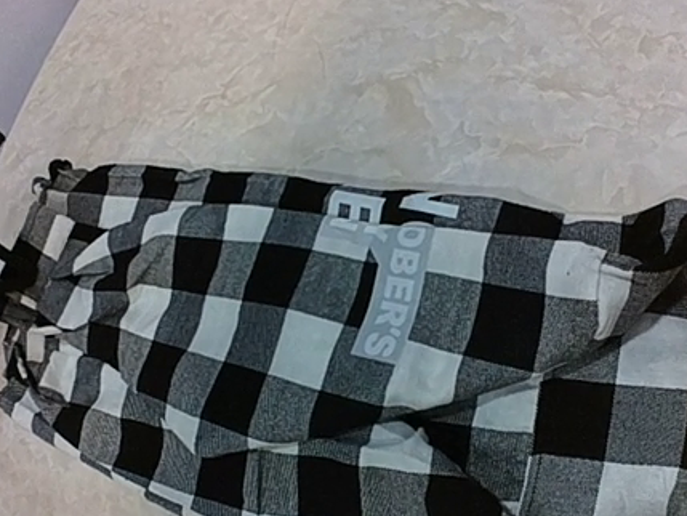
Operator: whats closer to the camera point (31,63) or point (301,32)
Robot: Point (301,32)
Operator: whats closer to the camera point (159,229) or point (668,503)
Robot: Point (668,503)
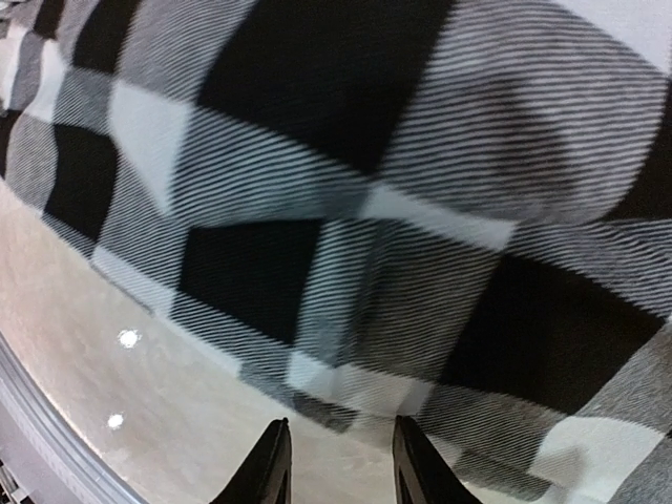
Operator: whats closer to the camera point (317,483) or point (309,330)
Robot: Point (309,330)
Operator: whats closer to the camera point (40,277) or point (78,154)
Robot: Point (78,154)
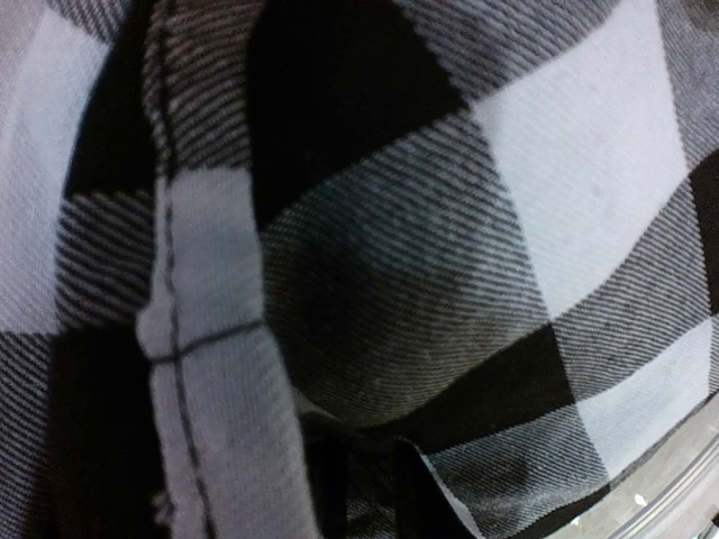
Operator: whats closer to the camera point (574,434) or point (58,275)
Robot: Point (58,275)
